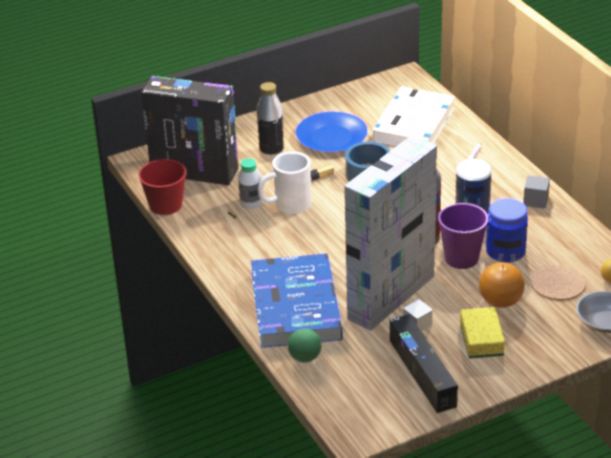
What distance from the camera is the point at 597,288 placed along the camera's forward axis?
9.075 ft

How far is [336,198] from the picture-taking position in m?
3.009

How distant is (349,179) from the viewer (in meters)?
3.044

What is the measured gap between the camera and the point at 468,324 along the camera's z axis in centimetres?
265.0

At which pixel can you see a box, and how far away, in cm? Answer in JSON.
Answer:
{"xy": [423, 364], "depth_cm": 254.8}

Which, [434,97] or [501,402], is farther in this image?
[434,97]

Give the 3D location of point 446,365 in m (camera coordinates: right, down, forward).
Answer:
(0.238, 0.231, 2.617)

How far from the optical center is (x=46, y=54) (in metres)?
4.724

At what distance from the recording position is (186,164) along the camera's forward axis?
3053mm

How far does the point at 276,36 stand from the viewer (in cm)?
476.6

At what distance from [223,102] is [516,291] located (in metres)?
0.677

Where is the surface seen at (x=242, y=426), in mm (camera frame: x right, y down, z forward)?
(-140, 437, 3413)

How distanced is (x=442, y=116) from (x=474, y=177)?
37.0 centimetres

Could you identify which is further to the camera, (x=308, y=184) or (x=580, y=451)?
(x=580, y=451)

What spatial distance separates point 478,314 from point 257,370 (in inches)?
39.11

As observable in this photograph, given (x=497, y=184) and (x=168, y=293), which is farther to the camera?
(x=168, y=293)

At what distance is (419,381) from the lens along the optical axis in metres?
2.569

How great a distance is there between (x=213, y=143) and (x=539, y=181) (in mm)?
632
